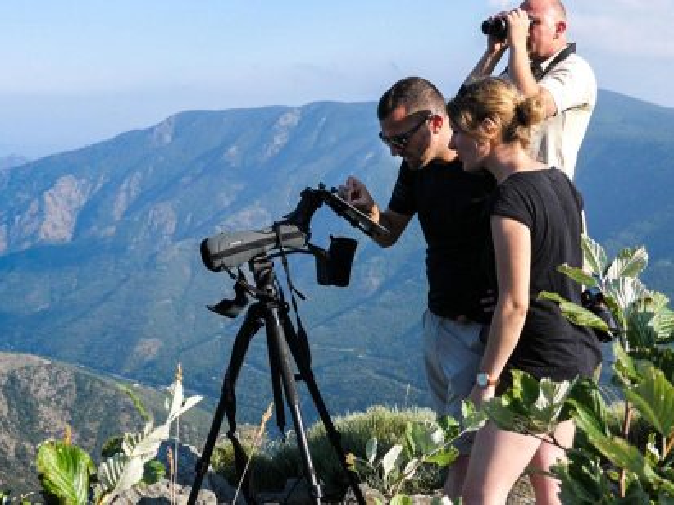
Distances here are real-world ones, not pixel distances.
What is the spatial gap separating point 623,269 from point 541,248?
1.38 meters

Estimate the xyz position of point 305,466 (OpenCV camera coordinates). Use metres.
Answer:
(-0.11, 0.75, 3.08)

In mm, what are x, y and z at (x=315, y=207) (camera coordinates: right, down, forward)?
(-83, -175, 3423)

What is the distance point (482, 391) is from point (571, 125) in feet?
4.72

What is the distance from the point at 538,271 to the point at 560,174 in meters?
0.34

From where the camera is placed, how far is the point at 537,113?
9.19 ft

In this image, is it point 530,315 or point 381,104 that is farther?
point 381,104

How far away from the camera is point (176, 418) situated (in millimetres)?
1265

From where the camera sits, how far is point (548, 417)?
1.11 metres

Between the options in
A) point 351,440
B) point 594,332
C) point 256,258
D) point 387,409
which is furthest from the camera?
point 387,409

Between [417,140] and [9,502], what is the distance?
2.32m

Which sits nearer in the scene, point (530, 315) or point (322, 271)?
point (530, 315)

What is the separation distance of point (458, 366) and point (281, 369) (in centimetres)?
67

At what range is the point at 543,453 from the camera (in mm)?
2837

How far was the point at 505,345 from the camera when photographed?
265cm

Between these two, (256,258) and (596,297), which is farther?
(256,258)

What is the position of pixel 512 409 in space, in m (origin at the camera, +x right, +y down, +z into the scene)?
(0.22, 0.20, 1.13)

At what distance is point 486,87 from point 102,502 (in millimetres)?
1997

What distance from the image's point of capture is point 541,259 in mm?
2741

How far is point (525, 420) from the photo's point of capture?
3.77 feet

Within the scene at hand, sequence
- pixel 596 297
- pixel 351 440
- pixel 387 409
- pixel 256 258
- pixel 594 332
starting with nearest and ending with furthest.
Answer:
pixel 596 297 → pixel 594 332 → pixel 256 258 → pixel 351 440 → pixel 387 409

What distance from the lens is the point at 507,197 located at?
2632 mm

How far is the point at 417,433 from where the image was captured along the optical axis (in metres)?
1.64
